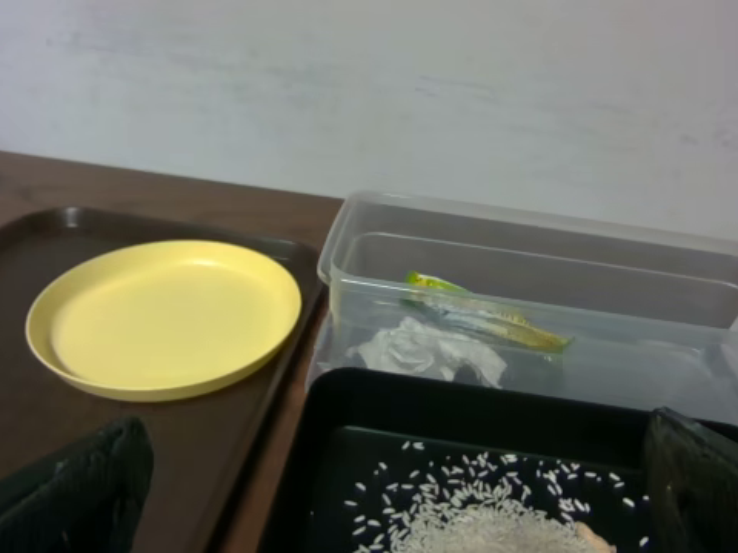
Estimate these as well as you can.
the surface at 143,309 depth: 38.9cm
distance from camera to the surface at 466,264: 38.3cm
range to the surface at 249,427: 30.0cm
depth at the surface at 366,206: 36.6cm
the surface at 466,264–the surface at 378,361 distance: 10.9cm
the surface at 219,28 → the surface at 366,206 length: 31.7cm
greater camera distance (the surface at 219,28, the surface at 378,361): the surface at 219,28
